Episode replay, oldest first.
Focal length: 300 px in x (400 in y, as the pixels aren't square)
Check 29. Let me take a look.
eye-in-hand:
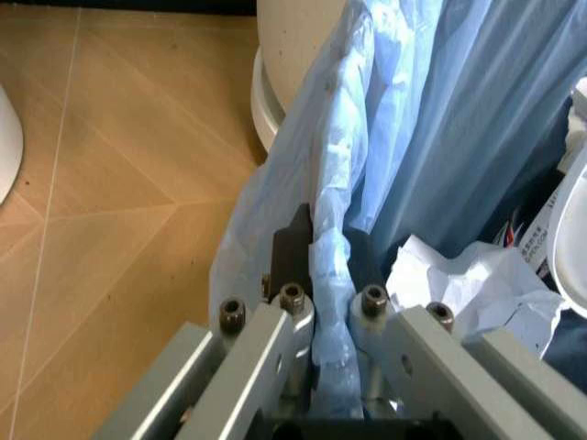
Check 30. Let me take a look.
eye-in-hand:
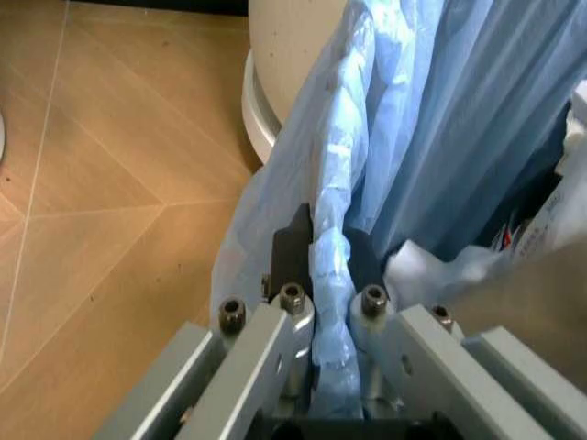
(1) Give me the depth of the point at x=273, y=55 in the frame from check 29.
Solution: 42.0 centimeters
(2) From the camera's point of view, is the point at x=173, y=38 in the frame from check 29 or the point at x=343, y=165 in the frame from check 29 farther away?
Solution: the point at x=173, y=38 in the frame from check 29
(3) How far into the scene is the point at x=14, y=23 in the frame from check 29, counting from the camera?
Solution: 61.0 centimeters
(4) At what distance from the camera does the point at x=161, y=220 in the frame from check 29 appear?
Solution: 49.1 centimeters
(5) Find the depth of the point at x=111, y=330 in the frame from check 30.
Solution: 40.2 centimeters
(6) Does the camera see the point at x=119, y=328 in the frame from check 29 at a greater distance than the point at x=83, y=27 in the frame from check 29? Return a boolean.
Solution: false
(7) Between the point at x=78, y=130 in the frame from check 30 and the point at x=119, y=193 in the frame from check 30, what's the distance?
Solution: 13.0 centimeters
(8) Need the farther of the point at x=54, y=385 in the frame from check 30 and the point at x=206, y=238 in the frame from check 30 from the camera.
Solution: the point at x=206, y=238 in the frame from check 30
